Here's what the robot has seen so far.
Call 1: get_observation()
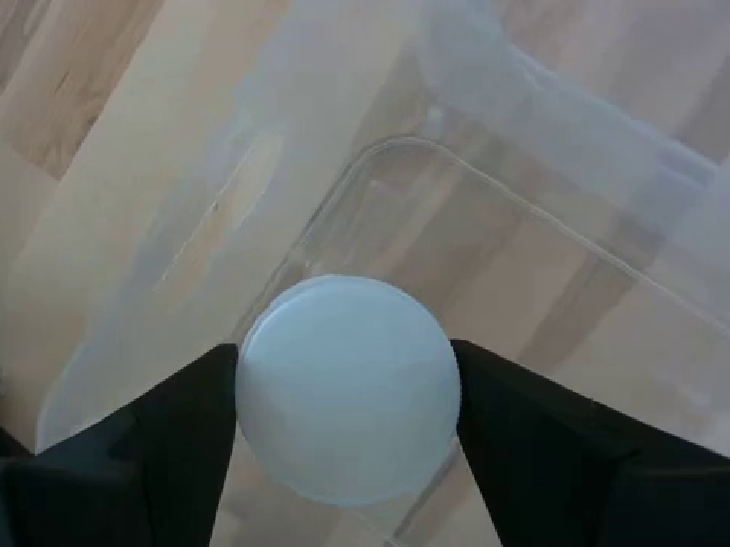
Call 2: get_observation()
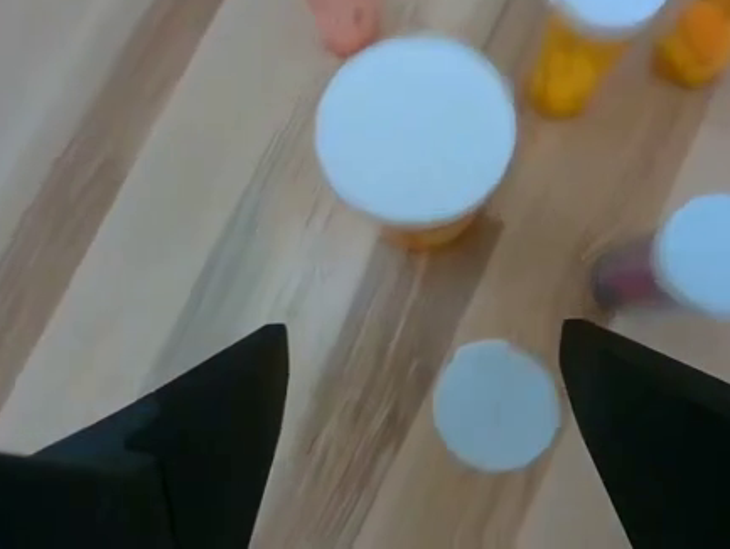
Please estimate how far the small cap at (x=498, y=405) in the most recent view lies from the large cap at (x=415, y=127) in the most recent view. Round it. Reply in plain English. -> The segment joining the small cap at (x=498, y=405) in the most recent view and the large cap at (x=415, y=127) in the most recent view has a length of 0.06 metres.
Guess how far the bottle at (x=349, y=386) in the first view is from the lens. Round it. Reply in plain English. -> Relative to the camera, the bottle at (x=349, y=386) in the first view sits at a depth of 0.10 metres.
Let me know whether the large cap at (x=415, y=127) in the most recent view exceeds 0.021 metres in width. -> Yes.
